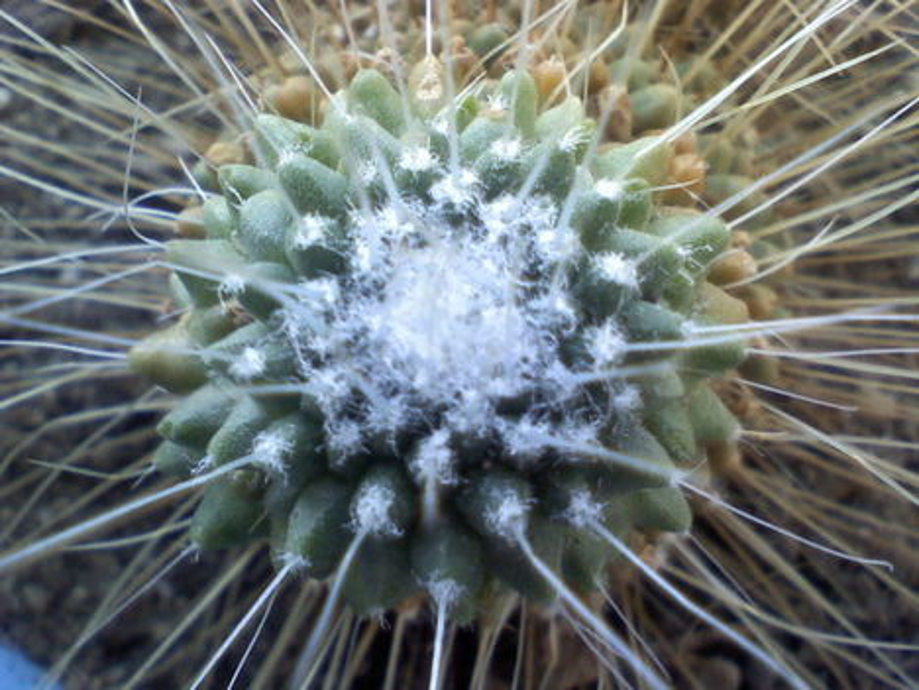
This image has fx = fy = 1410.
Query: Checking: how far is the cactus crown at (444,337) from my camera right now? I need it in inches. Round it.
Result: Approximately 5 in
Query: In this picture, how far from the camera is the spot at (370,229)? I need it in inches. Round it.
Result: Approximately 5 in
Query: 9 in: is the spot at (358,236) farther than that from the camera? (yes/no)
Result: No
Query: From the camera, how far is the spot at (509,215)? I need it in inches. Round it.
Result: Approximately 6 in
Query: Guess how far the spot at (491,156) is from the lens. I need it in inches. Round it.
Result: Approximately 6 in
